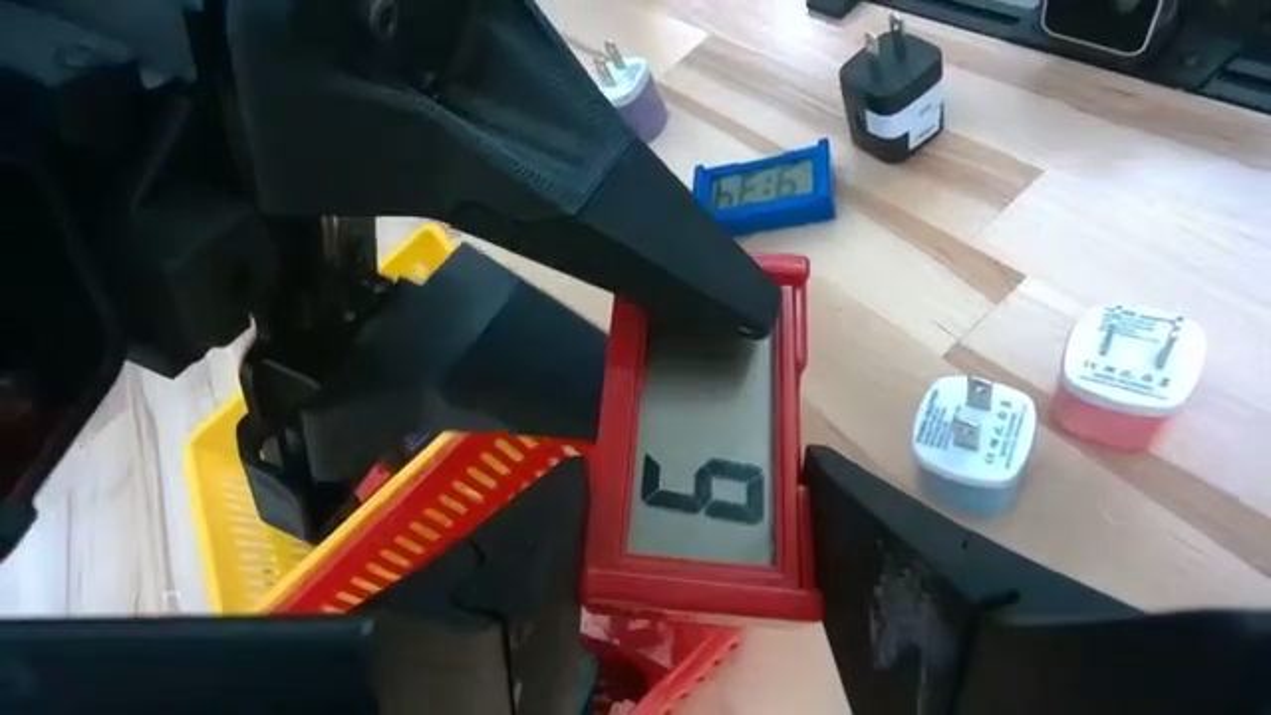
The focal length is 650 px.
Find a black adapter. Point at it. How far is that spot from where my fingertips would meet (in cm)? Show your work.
Where the fingertips would meet: at (699, 476), depth: about 11.0 cm
Black adapter: at (888, 78), depth: about 25.4 cm
Ahead = object depth - fingertip depth = 25.4 - 11.0 = 14.4 cm
Right of the fingertips: about 8.9 cm
Down from the fingertips: about -13.3 cm
Straight-line distance = sqrt(ahead^2 + right^2 + down^2) = sqrt(14.4^2 + 8.9^2 + (-13.3)^2) = 21.5 cm
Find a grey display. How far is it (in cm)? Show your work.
Position in the image: (704, 469)
Opposite edges: (700, 559), (706, 341)
Span in pixels = sqrt((706 - 700)^2 + (559 - 341)^2) = 218 px
True span: about 3.6 cm
Distance from the camera = focal length * true span / span in pixels = 650 * 3.6 / 218 = 10.7 cm
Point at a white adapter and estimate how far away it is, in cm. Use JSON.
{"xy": [978, 416], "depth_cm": 18.0}
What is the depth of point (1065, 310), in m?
0.22
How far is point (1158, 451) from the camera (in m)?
0.19
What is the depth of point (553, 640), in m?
0.08
